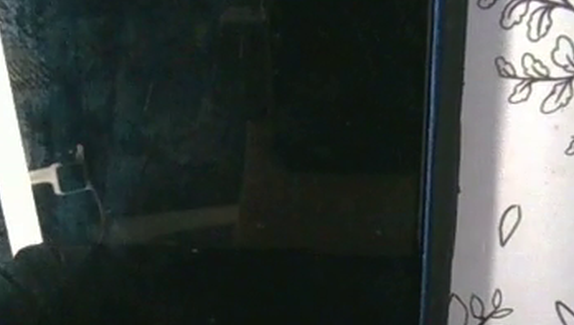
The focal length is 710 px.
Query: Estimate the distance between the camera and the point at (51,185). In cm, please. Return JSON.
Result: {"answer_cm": 9.5}
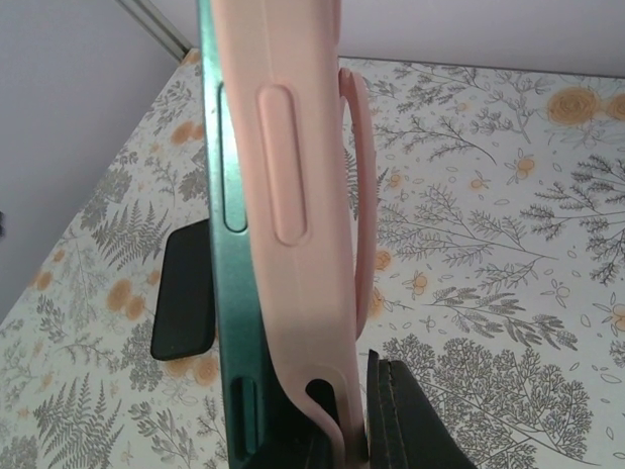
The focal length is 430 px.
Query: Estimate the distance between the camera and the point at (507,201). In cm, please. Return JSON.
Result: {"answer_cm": 34.1}
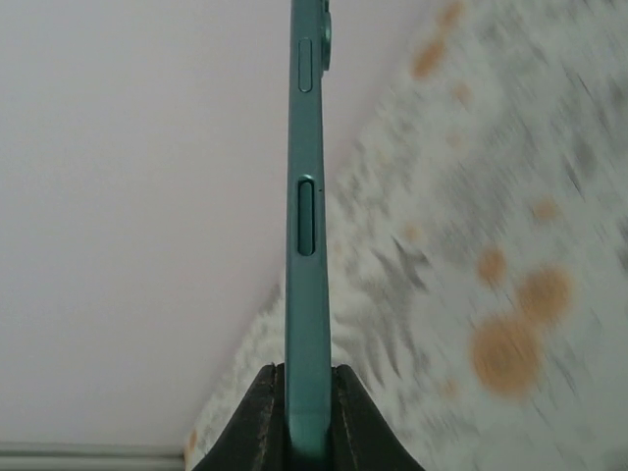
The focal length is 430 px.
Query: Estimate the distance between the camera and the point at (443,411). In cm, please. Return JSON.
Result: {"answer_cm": 27.3}
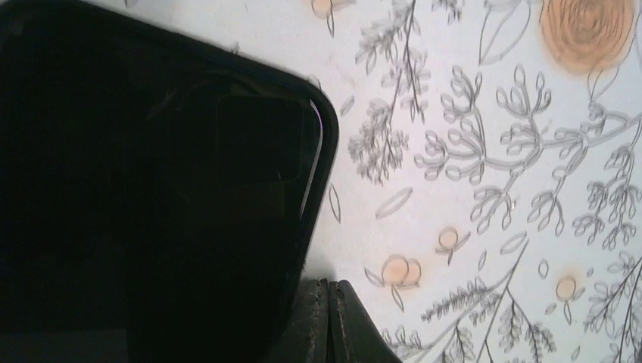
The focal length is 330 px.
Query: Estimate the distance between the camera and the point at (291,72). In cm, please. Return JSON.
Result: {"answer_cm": 8.9}
